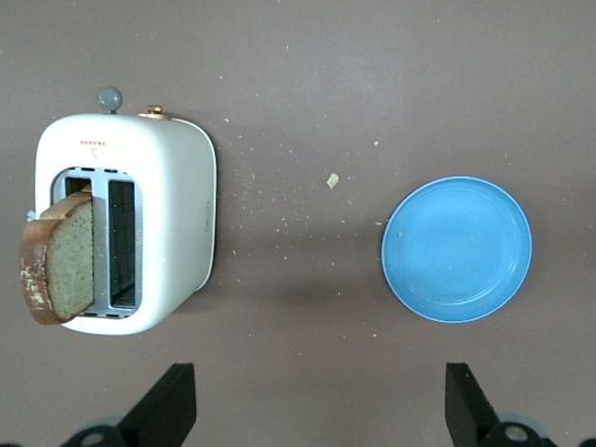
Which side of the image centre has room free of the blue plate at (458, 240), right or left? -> Left.
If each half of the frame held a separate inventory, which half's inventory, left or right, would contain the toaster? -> Left.
